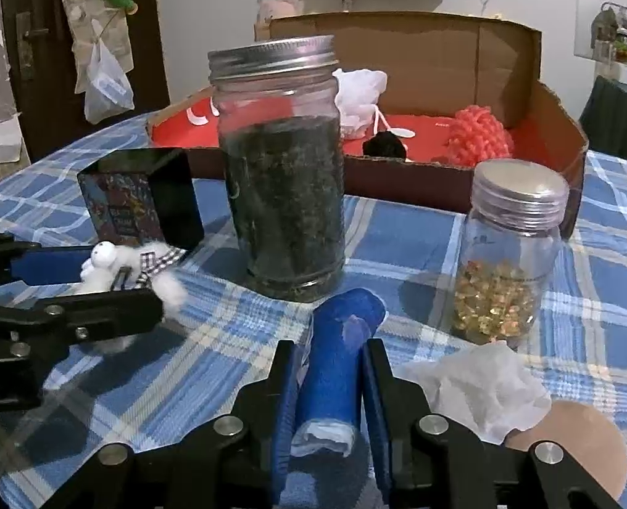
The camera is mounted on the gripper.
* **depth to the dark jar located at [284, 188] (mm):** 162
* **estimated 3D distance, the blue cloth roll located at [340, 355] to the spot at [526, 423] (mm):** 75
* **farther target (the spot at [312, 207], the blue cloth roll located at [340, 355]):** spot at [312, 207]
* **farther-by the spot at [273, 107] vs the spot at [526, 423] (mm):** 29
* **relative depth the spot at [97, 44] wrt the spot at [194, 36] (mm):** -338
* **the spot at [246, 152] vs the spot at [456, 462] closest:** spot at [456, 462]
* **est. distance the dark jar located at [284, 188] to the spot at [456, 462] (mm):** 128
